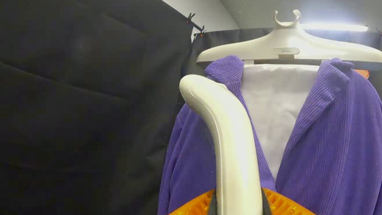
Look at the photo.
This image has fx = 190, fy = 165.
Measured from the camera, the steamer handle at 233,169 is 116 millimetres away.
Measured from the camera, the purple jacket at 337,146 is 181 millimetres away.
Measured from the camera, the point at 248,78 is 294 millimetres away.
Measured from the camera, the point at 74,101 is 625 millimetres away.
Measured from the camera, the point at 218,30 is 2254 millimetres away.
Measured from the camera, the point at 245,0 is 2173 millimetres away.
